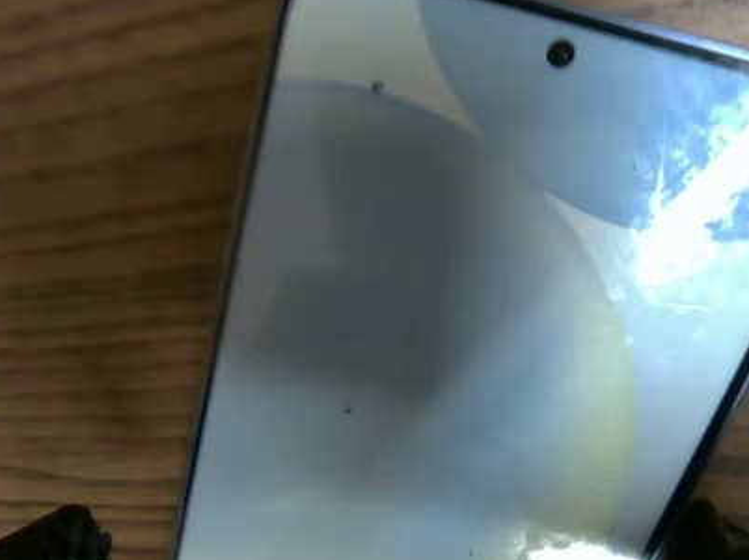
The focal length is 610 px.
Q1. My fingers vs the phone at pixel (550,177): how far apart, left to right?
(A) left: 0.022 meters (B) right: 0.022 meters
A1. (B)

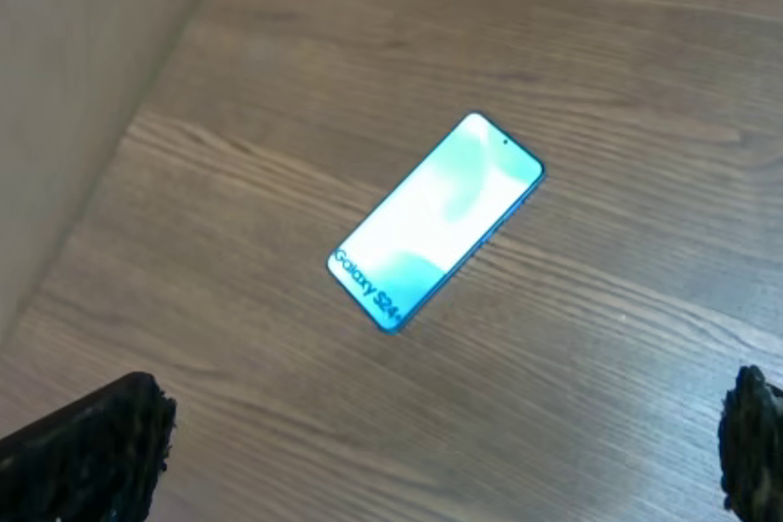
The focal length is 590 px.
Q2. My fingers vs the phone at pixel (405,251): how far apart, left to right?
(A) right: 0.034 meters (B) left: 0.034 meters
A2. (B)

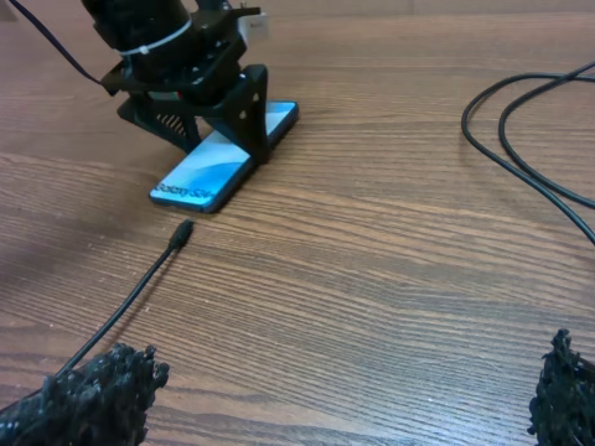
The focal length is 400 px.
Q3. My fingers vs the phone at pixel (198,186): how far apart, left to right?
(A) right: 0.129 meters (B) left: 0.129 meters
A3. (B)

